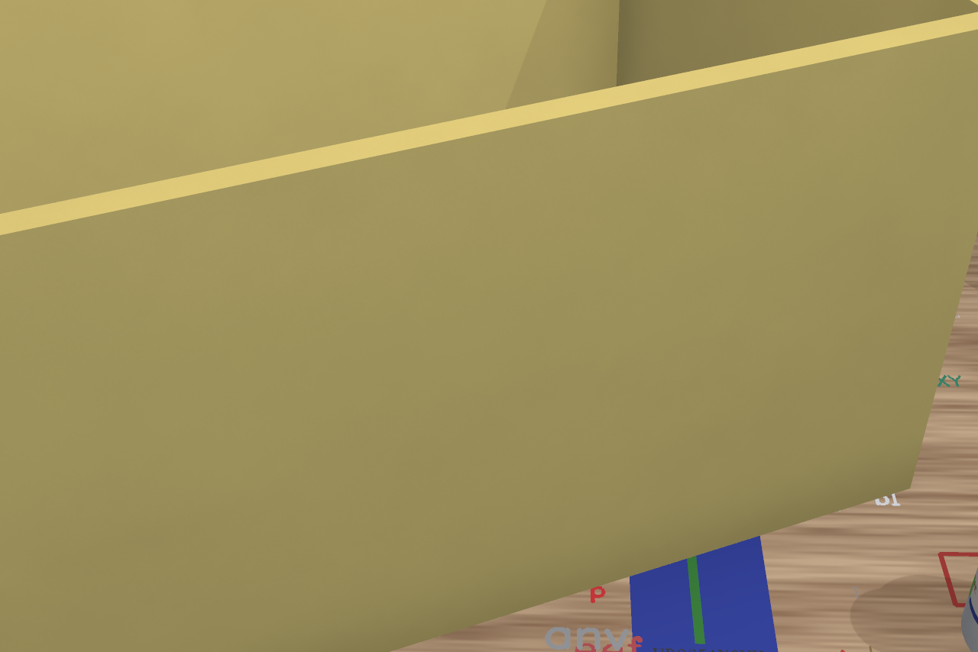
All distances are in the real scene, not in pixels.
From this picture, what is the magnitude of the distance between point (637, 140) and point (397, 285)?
0.085 metres

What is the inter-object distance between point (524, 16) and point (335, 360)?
341 mm

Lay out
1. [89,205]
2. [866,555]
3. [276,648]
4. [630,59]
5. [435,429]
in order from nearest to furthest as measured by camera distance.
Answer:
[89,205] → [435,429] → [276,648] → [866,555] → [630,59]

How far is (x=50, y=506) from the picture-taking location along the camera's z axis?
14.97 inches

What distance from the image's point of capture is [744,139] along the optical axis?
38.9 centimetres

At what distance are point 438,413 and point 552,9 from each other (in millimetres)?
330

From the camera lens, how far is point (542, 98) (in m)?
0.702

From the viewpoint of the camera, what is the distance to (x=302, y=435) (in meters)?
0.398

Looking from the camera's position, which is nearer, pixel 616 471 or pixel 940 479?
pixel 616 471

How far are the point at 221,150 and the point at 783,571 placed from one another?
0.357 metres

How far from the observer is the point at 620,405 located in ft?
1.451

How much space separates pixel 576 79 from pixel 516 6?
2.45 inches

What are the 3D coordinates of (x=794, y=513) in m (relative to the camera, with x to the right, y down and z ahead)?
(0.128, 0.079, 0.520)

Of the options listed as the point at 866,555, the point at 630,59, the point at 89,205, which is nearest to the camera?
the point at 89,205

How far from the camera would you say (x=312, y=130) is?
2.178ft

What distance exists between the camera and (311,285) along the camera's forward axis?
0.365 metres

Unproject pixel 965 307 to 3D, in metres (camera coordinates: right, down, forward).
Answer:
(0.245, -0.010, 0.635)

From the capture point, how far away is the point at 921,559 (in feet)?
1.667

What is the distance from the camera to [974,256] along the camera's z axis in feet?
2.195

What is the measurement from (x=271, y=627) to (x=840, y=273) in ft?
0.792

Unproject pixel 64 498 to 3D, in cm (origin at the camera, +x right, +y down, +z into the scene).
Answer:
(-13.1, 5.3, 38.0)

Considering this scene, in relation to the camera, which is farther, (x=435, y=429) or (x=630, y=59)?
(x=630, y=59)

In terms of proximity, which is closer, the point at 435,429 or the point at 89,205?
the point at 89,205
